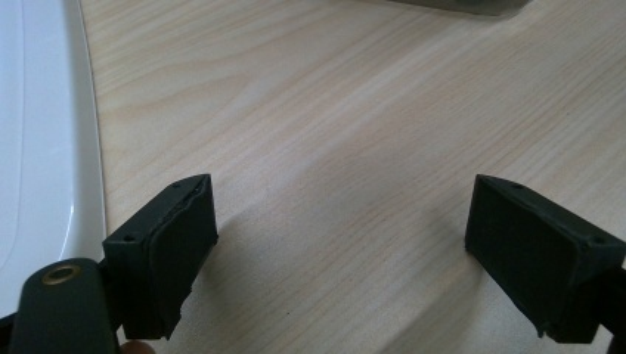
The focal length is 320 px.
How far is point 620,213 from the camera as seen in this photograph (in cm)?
10.9

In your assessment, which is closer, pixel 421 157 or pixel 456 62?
pixel 421 157

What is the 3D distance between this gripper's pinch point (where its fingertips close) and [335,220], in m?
0.009

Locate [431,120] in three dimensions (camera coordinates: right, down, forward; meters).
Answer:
(0.047, -0.023, 0.127)

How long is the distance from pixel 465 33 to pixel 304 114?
89 mm

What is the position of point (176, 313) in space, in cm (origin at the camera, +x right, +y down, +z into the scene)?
(-3.0, 3.0, 7.1)

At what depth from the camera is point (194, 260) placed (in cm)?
7.9

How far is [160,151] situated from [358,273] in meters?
0.086

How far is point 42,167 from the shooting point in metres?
0.112

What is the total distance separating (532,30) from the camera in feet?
0.496

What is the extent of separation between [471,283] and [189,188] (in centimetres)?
8.8

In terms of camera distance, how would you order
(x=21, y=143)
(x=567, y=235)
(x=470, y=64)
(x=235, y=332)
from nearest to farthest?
1. (x=567, y=235)
2. (x=235, y=332)
3. (x=21, y=143)
4. (x=470, y=64)

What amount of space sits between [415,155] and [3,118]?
15.9 cm

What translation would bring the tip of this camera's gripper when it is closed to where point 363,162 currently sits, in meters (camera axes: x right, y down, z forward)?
(0.009, -0.013, 0.005)

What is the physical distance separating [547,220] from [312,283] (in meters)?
0.064

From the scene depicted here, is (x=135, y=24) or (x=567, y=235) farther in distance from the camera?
(x=135, y=24)

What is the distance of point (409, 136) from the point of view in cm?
12.4

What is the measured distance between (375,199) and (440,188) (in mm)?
24

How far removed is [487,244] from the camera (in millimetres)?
83

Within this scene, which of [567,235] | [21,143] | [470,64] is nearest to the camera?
[567,235]

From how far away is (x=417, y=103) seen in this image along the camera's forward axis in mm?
131

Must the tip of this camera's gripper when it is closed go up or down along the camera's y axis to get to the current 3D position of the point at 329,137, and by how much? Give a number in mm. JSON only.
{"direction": "up", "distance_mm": 23}

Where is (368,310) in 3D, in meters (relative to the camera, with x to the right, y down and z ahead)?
(0.017, 0.040, 0.096)

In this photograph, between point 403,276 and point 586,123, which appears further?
point 586,123

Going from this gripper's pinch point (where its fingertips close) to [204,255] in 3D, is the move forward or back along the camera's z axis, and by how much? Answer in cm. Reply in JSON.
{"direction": "back", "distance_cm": 2.9}

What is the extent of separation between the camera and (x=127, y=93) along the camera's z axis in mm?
135

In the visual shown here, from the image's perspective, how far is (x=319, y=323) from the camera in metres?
0.094
